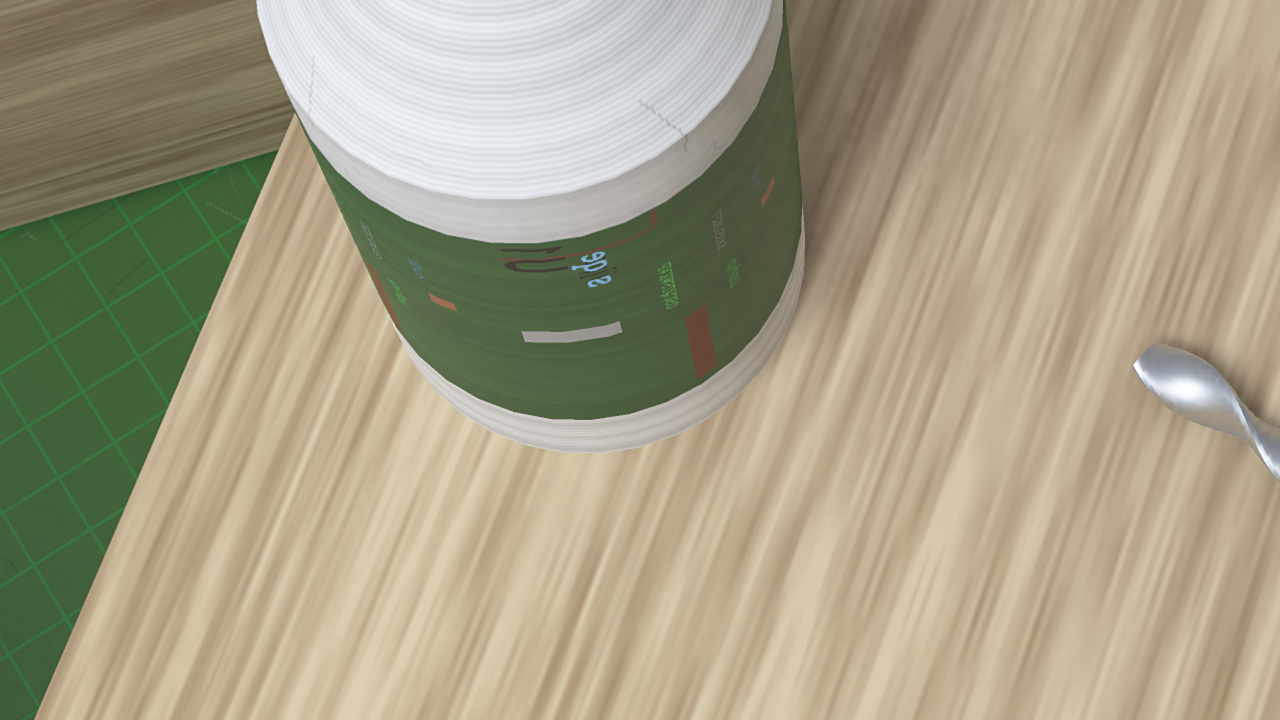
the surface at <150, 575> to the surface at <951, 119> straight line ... 12.9 centimetres
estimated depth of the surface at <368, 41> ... 33.4 centimetres
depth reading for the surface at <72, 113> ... 70.0 centimetres
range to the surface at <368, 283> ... 43.8 centimetres
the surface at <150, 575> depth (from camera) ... 42.7 centimetres
